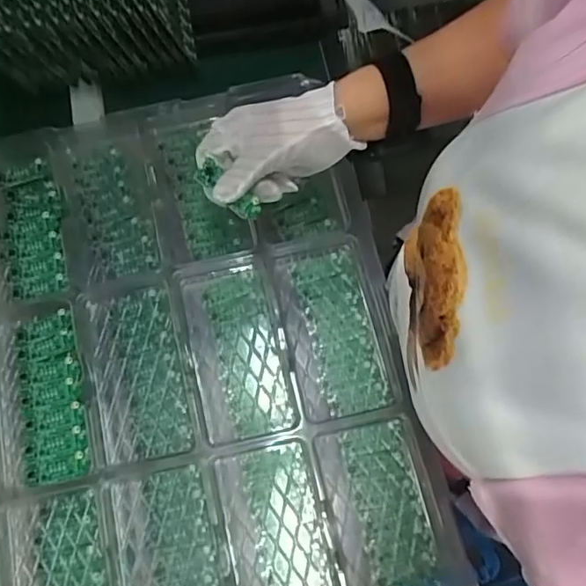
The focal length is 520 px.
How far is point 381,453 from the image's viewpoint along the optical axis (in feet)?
1.59

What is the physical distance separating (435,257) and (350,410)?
239mm

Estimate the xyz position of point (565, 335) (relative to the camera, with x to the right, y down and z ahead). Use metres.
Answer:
(0.114, 0.019, 0.228)

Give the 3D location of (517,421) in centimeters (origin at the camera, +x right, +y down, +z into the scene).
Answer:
(10.1, 5.9, 24.2)

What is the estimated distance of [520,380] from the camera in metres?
0.24

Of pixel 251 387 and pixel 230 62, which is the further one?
pixel 230 62

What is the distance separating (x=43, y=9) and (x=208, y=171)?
13.02 inches

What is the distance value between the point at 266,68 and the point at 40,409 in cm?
58.1

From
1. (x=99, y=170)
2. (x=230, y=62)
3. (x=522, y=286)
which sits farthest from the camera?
(x=230, y=62)

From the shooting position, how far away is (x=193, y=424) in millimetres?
481

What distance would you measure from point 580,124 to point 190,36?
56.6 cm

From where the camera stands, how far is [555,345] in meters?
0.23

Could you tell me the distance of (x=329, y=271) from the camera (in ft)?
1.78

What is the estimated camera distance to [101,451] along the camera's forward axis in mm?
463

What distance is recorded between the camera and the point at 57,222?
20.83 inches

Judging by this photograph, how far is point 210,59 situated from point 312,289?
1.190ft

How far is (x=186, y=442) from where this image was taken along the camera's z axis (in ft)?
1.55

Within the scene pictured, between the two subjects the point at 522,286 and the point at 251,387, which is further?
the point at 251,387

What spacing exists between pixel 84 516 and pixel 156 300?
0.21 metres

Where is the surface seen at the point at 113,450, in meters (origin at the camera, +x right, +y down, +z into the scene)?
(-0.168, 0.148, 0.467)

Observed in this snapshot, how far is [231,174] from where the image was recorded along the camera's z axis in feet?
1.36

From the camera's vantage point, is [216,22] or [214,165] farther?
[216,22]

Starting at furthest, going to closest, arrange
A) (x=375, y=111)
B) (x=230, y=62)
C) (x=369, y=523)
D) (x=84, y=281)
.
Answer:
1. (x=230, y=62)
2. (x=84, y=281)
3. (x=369, y=523)
4. (x=375, y=111)
